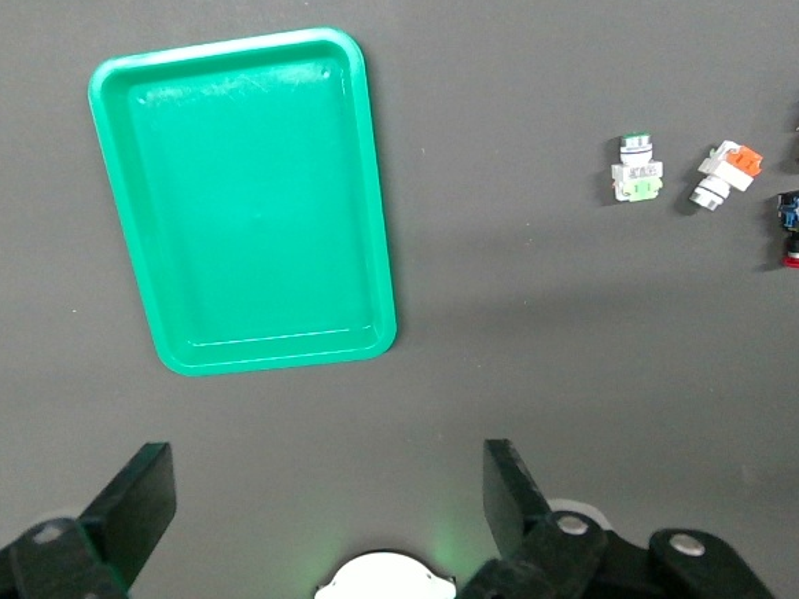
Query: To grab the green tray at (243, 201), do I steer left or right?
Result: left
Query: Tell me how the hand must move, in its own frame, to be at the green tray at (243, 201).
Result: 11.5 cm left, 10.4 cm up, 40.0 cm forward.
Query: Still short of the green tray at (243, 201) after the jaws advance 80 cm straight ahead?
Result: No.
